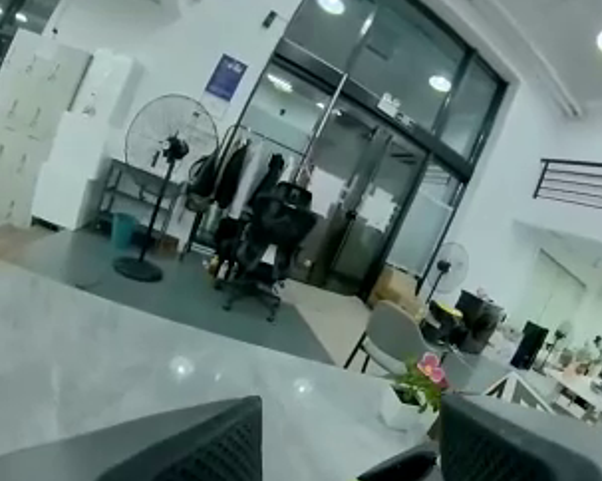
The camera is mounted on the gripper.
| estimated depth of point (x=394, y=269) | 4.15 meters |
| estimated depth of point (x=451, y=20) | 3.57 meters |
| estimated depth of point (x=549, y=56) | 3.49 meters |
| estimated depth of point (x=328, y=193) | 3.92 meters |
| estimated depth of point (x=491, y=171) | 4.11 meters |
